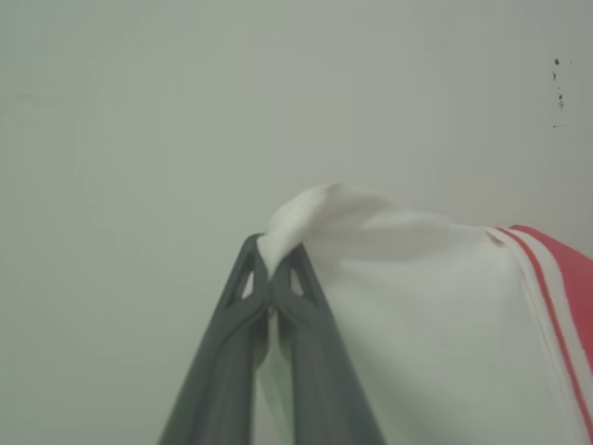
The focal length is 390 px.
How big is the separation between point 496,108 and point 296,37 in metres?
0.168

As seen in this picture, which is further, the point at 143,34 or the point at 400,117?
the point at 143,34

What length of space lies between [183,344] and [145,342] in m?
0.028

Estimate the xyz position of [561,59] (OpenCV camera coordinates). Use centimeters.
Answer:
(23.4, -14.4, 33.9)

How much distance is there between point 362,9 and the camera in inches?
13.22

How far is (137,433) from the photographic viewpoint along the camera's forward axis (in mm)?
294

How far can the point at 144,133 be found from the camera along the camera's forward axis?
298mm

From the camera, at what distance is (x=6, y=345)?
0.959ft

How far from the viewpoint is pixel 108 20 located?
1.109 ft

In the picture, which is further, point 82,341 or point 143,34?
point 143,34

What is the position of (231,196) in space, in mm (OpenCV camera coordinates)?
(-49, -19, 287)

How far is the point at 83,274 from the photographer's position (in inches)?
11.41

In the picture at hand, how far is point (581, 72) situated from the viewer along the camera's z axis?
31.7cm

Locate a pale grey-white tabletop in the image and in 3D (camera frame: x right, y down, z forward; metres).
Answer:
[25,140], at (-0.207, -0.063, 0.292)

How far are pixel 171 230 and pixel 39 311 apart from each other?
11.9cm

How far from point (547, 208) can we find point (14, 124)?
411mm

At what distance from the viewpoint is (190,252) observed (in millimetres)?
288
